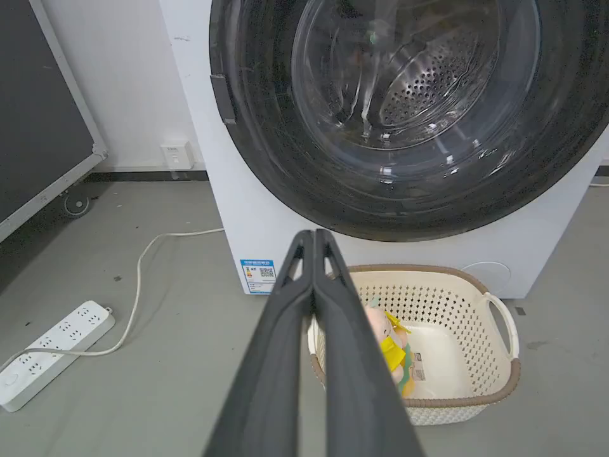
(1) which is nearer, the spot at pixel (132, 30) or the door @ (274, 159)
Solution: The door @ (274, 159)
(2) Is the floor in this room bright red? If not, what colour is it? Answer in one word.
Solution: Grey
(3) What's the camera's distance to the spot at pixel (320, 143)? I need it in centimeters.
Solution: 46.9 centimetres
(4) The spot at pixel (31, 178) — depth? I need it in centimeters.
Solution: 86.6 centimetres
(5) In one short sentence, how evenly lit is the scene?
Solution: The scene is fairly evenly lit, with some reflections on the glass.
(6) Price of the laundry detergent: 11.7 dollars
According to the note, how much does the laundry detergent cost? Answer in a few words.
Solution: 11.7 dollars
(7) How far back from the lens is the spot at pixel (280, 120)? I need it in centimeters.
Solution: 43.0 centimetres
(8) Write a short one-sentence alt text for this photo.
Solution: A gripper points down in front of a white front-loading washing machine with a basket at its base.
